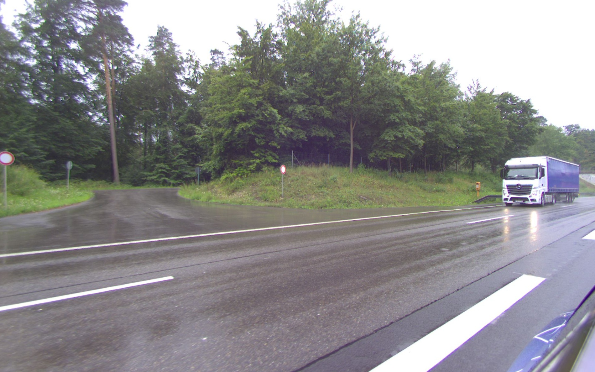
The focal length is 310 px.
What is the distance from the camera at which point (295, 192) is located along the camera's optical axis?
2135 centimetres

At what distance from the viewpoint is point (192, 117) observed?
53.2 m

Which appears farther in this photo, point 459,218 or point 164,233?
point 459,218

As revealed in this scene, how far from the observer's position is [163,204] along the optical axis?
59.7 feet

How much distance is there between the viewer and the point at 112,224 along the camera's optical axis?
35.2ft

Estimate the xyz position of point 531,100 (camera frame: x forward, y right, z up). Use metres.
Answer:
(51.81, 38.77, 13.59)

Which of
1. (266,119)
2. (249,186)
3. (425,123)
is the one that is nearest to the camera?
(249,186)

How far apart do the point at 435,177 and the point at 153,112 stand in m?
42.9

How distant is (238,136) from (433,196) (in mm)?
17564

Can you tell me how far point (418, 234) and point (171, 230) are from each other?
7763 millimetres

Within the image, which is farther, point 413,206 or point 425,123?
point 425,123

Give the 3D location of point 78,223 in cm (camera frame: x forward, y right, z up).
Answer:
(1091, -773, -129)

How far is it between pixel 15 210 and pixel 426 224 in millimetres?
17225

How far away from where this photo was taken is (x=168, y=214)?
563 inches

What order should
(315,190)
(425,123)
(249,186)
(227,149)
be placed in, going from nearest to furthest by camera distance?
(315,190) < (249,186) < (227,149) < (425,123)

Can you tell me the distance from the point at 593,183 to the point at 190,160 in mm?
97300

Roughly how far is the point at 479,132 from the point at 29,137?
2113 inches

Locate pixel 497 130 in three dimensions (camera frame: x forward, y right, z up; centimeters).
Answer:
(4359, 2786, 748)

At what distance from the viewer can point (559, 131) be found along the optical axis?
73738 millimetres

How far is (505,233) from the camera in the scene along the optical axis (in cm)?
979

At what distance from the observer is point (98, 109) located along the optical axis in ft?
162

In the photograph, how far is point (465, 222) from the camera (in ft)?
41.6

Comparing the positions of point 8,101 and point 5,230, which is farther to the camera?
point 8,101
